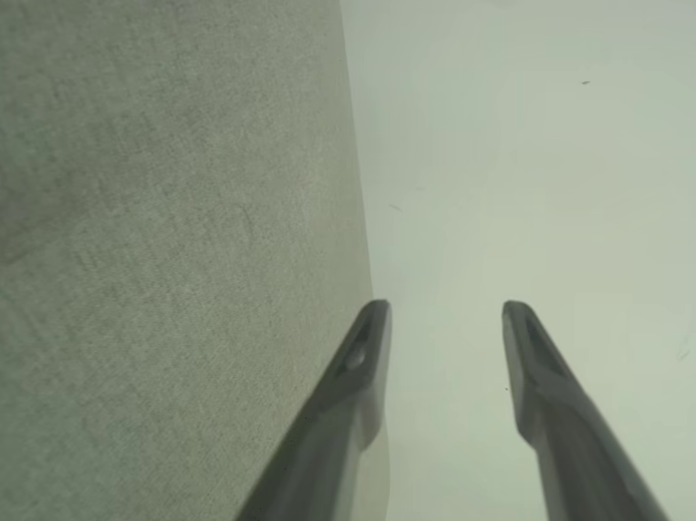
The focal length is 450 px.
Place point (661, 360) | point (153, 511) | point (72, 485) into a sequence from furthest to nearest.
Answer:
point (661, 360) → point (153, 511) → point (72, 485)

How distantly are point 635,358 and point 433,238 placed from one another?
39.4 cm

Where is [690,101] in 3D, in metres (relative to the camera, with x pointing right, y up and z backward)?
(0.426, 0.204, -0.494)

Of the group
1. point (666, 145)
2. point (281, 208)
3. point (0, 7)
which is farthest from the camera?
point (666, 145)

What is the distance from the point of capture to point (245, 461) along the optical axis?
0.228 meters

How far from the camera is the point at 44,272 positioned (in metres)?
0.133

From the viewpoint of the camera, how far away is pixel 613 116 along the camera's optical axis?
53.0 centimetres

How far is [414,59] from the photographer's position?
1.847 ft

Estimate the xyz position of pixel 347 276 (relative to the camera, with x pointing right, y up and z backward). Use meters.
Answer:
(0.000, -0.014, -0.383)

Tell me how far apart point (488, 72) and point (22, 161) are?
538mm

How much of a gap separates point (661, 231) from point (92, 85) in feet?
2.214

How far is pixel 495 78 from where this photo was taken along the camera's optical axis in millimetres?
550

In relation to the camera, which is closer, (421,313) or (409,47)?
(409,47)

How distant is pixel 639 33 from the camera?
1.584ft

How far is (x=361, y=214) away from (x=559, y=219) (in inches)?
13.36

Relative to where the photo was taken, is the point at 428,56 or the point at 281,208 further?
the point at 428,56

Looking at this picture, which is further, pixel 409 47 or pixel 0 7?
pixel 409 47

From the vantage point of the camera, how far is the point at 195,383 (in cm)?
19.1

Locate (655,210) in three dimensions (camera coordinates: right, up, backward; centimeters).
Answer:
(43.2, 7.5, -56.1)

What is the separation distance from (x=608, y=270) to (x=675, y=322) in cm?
14.8

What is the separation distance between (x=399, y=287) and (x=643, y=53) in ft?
1.546

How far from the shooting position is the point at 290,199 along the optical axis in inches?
10.62

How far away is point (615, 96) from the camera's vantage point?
520 mm
